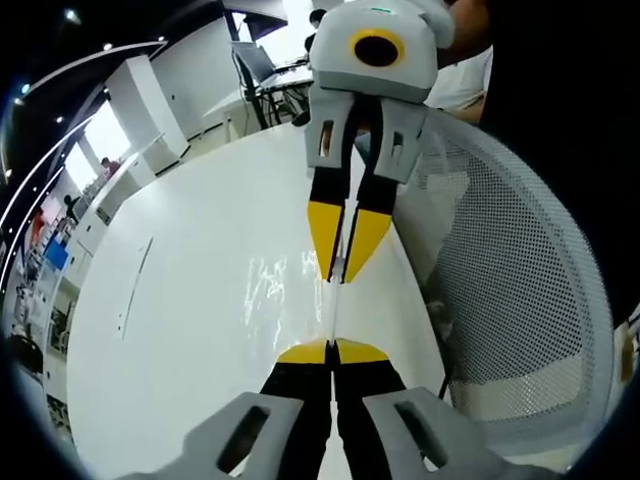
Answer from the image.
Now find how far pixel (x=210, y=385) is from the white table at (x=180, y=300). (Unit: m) It comes to 0.166 m.
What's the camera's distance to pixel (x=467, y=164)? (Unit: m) About 0.204 m.
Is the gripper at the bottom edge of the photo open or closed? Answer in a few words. Closed, or nearly so
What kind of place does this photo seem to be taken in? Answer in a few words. An office or lab
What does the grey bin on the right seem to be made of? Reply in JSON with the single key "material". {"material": "metal mesh"}
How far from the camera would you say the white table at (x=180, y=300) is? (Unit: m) Approximately 0.314 m.
